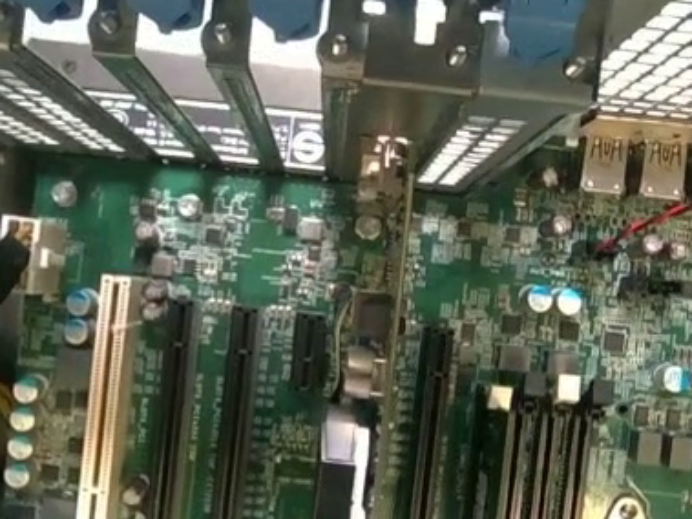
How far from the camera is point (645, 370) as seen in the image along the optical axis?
23.5cm

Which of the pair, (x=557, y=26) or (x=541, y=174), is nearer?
(x=557, y=26)

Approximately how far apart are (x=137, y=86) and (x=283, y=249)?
0.314 feet

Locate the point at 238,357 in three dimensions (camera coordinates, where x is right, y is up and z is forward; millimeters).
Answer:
(-35, -32, 229)

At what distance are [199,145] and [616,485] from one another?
16.9 centimetres

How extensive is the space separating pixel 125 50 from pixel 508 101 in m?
0.069

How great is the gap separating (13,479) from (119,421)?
1.53 inches

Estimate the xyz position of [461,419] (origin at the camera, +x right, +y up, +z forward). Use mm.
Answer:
(37, -52, 233)

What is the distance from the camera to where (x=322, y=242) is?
23.6 centimetres

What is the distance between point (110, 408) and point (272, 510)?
62mm

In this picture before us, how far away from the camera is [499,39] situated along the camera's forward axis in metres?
0.126

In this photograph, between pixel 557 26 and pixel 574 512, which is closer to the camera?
pixel 557 26

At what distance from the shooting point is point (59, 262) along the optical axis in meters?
0.224

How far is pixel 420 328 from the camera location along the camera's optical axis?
0.234 m

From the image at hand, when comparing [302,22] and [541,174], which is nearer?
[302,22]

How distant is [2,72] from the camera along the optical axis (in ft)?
0.475

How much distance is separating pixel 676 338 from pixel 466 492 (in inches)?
3.31

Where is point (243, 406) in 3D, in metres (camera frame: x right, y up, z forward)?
(-0.033, -0.048, 0.230)

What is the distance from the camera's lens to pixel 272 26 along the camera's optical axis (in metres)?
0.119

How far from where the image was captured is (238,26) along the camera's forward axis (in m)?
0.126

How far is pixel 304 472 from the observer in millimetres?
232
